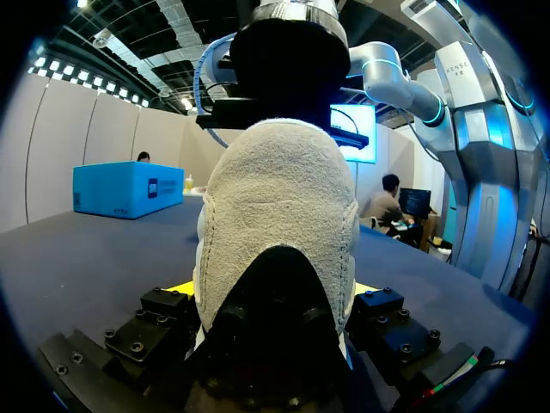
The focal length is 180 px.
Query: Where along the depth axis is pixel (309, 182), counting from the camera? Reply in plain English.
Result: Approximately 5.8 centimetres.
Query: What's the as-the-crow-flies distance from pixel (393, 114) to pixel (186, 280)? Reply in plain English.
Result: The distance is about 451.9 centimetres.
Query: Depth check: is pixel (143, 256) in front of pixel (419, 181) from the camera's point of view?
Result: yes
Query: Is pixel (177, 265) set back farther from the camera than pixel (426, 182)?
Result: no
Query: Along the viewing direction, how far away is pixel (186, 280)? Reply in plain English.
Result: About 16.1 centimetres from the camera.
Query: How far is pixel (393, 114) from where the picture was taken? Reply in plain English.
Result: Somewhere near 298.9 centimetres.
